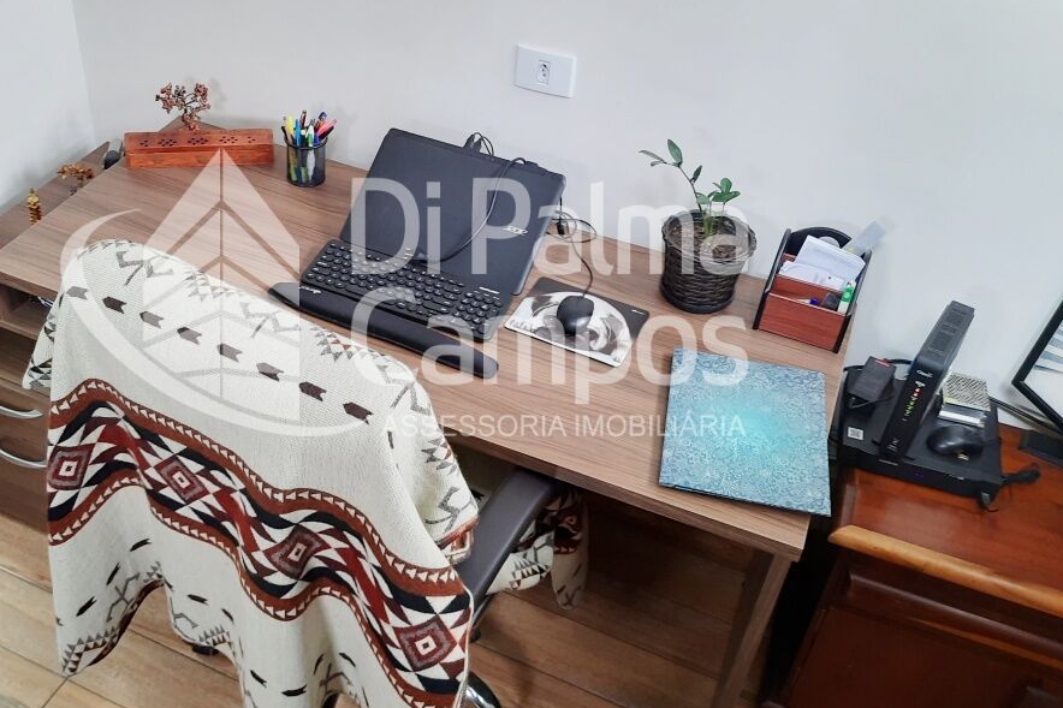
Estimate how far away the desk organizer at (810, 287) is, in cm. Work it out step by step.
Endpoints: (876, 222), (829, 351)
Real size ≈ 24.7 cm
Apparent size = sqrt((876 - 829)^2 + (351 - 222)^2) = 137 px
Focal length ≈ 1070 px
Distance from the camera = focal length * real size / apparent size = 1070 * 24.7 / 137 = 192.9 cm
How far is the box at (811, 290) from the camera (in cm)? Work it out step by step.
Endpoints: (832, 229), (796, 342)
Real size ≈ 21.4 cm
Apparent size = sqrt((832 - 796)^2 + (342 - 229)^2) = 119 px
Distance from the camera = focal length * real size / apparent size = 1070 * 21.4 / 119 = 192.4 cm
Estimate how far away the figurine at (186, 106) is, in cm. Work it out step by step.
Endpoints: (155, 100), (209, 100)
Real size ≈ 12.1 cm
Apparent size = 209 - 155 = 54 px
Distance from the camera = focal length * real size / apparent size = 1070 * 12.1 / 54 = 239.8 cm
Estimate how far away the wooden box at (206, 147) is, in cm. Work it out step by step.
Endpoints: (124, 148), (274, 146)
Real size ≈ 32.9 cm
Apparent size = sqrt((274 - 124)^2 + (148 - 146)^2) = 150 px
Distance from the camera = focal length * real size / apparent size = 1070 * 32.9 / 150 = 234.7 cm
